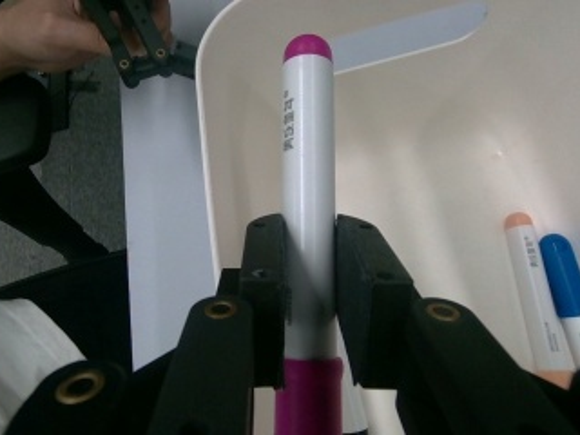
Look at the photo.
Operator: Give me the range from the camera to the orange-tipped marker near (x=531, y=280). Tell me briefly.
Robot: The orange-tipped marker near (x=531, y=280) sits about 22.3 cm away.
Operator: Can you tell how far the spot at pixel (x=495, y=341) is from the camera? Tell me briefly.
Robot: 6.2 cm or so.
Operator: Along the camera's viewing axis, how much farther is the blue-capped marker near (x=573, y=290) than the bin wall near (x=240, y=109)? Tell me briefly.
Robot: I'd say 3.9 cm.
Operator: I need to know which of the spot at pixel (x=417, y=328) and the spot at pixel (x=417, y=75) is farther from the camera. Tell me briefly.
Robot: Farther: the spot at pixel (x=417, y=75)
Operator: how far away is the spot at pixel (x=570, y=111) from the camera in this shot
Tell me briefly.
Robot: It's 21.2 cm away.
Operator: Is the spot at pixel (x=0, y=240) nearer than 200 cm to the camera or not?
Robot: yes
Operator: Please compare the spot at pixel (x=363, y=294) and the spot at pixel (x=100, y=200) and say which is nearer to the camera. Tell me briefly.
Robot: The spot at pixel (x=363, y=294) is closest.
